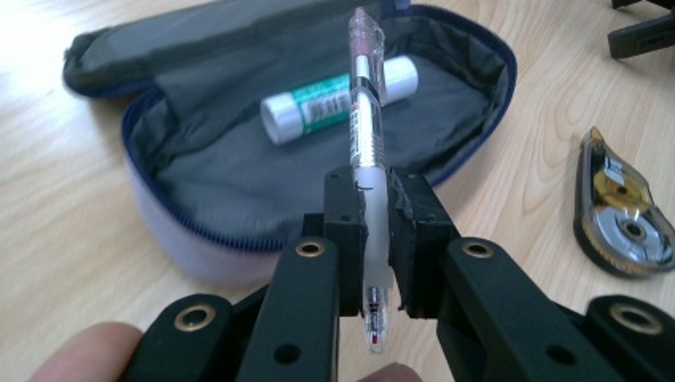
What's the camera's distance to the pen at x=366, y=120 (m)?
The depth is 0.124 m.
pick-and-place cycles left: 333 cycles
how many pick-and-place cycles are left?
333 cycles
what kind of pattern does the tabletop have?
It has a light wood grain pattern.
If I drew a straight line from the case at x=239, y=167 to the point at x=284, y=171, how long would it be (m)?
Looks like 0.024 m.
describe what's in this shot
A black gripper holds a clear pen in front of an open pencil case with a glue stick inside, and a correction tape dispenser sits to the right on a wooden table.
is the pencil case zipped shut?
No, it's open.
